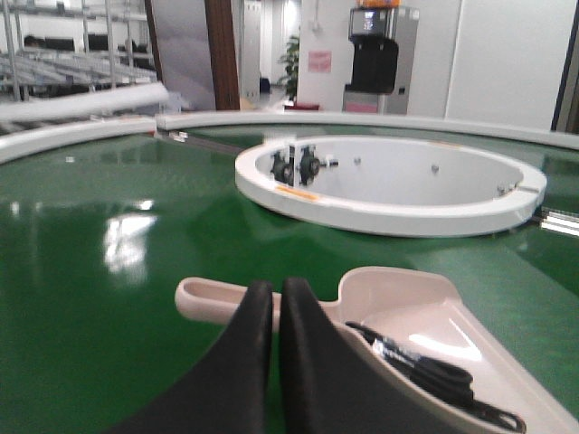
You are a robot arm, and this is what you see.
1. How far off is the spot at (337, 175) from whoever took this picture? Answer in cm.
Around 119cm.
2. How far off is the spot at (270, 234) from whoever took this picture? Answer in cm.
Around 64cm.
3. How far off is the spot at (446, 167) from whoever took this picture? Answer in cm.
Around 113cm.
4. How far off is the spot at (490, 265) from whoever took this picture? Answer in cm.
Around 57cm.
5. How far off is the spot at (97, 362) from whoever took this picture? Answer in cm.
Around 37cm.
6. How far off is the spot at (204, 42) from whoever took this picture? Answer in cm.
Around 198cm.
